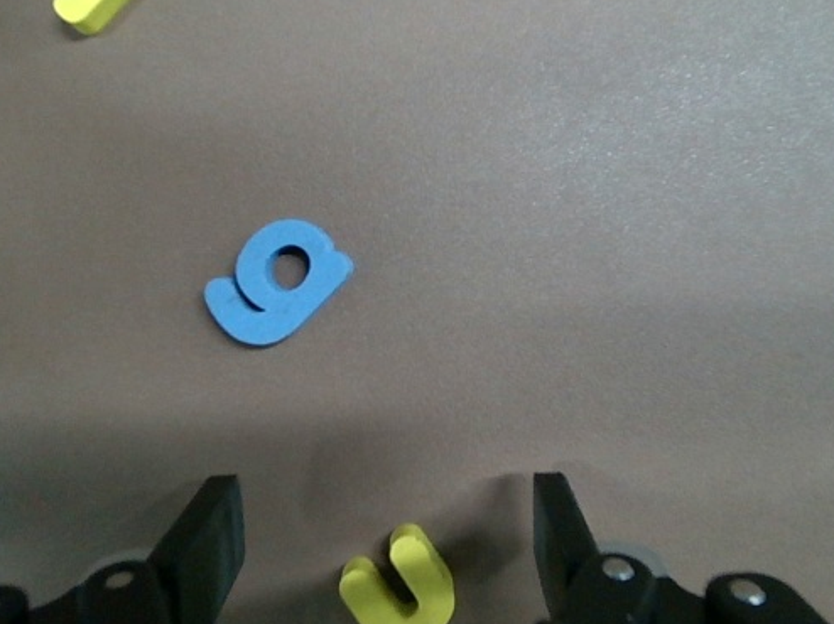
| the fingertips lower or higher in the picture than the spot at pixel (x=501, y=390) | lower |
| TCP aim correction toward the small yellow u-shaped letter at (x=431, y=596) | 1.1 cm right, then 1.9 cm down |
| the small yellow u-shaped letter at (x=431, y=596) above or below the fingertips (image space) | below |
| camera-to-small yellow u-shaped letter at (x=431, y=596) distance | 15.4 cm |
